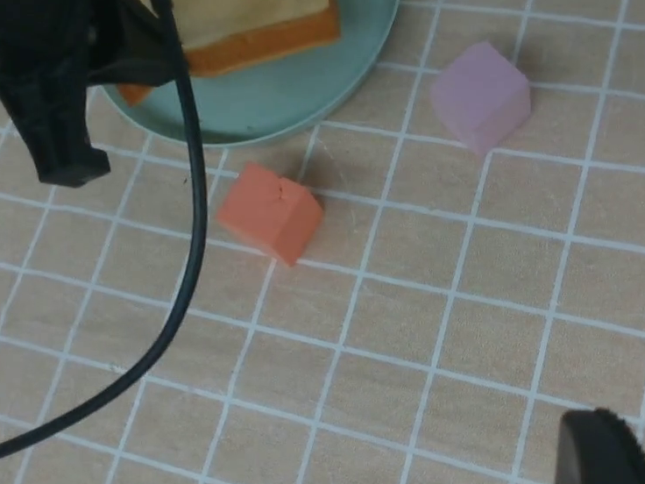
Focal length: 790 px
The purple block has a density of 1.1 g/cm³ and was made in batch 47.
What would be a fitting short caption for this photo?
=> Two blocks and a plate on a tiled surface
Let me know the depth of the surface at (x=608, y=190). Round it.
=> 15 inches
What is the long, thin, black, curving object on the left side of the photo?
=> A cable
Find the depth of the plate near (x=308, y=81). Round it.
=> 18 inches
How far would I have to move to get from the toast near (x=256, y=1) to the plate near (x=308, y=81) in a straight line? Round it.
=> 2 inches
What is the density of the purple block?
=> 1.1 g/cm³
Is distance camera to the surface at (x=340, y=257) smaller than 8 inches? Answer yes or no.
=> no
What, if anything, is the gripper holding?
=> Nothing
